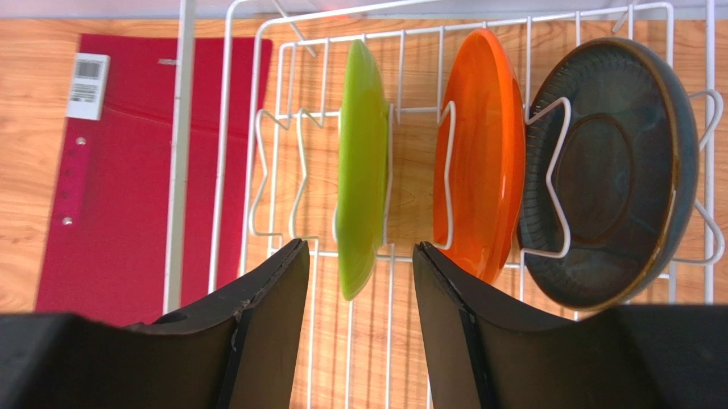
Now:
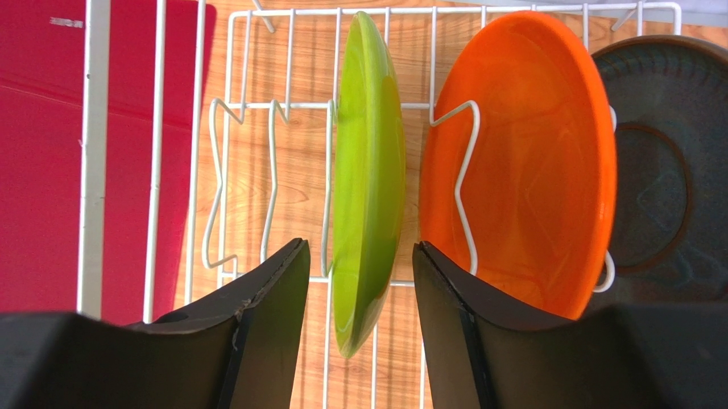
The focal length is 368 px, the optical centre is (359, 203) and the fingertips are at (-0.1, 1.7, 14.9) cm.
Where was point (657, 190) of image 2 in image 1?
[613, 169]
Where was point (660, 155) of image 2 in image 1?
[614, 139]
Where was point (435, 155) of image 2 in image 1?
[440, 151]
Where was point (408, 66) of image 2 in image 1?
[424, 76]
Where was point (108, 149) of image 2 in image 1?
[190, 157]
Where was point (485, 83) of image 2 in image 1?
[463, 86]
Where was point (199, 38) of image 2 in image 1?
[256, 66]
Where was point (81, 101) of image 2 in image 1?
[171, 119]
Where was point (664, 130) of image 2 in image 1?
[616, 117]
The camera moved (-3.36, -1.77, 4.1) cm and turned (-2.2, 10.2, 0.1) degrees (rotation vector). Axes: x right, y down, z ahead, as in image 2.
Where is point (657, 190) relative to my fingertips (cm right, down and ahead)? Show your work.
In image 1: (613, 169)
Lens distortion: small
Corrected for the turn = (613, 169) rotated by (2.2, -10.2, -0.1) degrees = (527, 158)
Disparity in x = 527 - 657 = -130 px
Pixels from centre = 527 - 359 = 168 px
Depth = (focal length * move right - pixels from centre * move ahead) / disparity = (368 * (-3.36) - 168 * 4.1) / (-130) = (-1236.48 - 688.8) / (-130) = -1925.28 / (-130) = 14.8 cm
Right of the camera ≈ 12.2 cm
Down from the camera ≈ -0.5 cm
Offset = (right, down, depth) - fingertips = (12.2, -0.5, 14.8) - (-0.1, 1.7, 14.9) = (12.3, -2.2, -0.1) cm
Would closing now pinch that exact spot? no
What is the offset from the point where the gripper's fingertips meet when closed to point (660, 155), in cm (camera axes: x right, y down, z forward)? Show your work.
In image 1: (614, 139)
Lens distortion: small
Corrected for the turn = (614, 139) rotated by (2.2, -10.2, -0.1) degrees = (528, 131)
Disparity in x = 528 - 660 = -132 px
Pixels from centre = 528 - 359 = 169 px
Depth = (focal length * move right - pixels from centre * move ahead) / disparity = (368 * (-3.36) - 169 * 4.1) / (-132) = (-1236.48 - 692.9) / (-132) = -1929.38 / (-132) = 14.6 cm
Right of the camera ≈ 12.1 cm
Down from the camera ≈ -1.9 cm
Offset = (right, down, depth) - fingertips = (12.1, -1.9, 14.6) - (-0.1, 1.7, 14.9) = (12.2, -3.6, -0.3) cm
Would closing now pinch that exact spot? no
